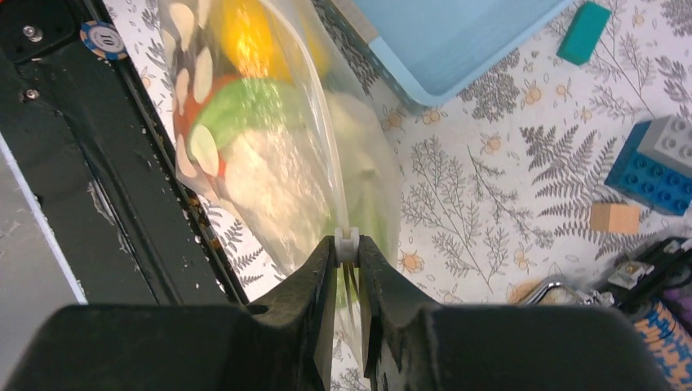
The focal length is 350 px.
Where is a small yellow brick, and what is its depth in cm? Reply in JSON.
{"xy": [614, 216], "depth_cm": 30.0}
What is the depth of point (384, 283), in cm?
9.4
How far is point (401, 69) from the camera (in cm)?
24.1
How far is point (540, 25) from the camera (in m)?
0.241
